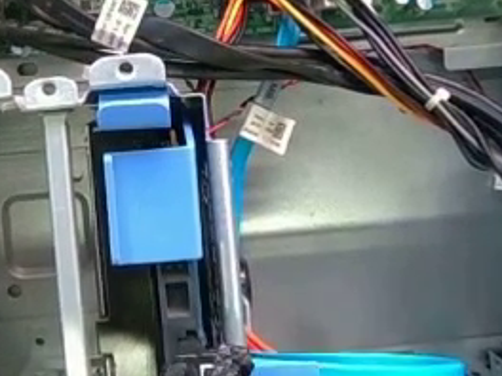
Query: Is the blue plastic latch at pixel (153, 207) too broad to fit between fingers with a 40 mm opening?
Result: No
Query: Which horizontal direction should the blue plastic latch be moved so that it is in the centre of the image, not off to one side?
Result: Right
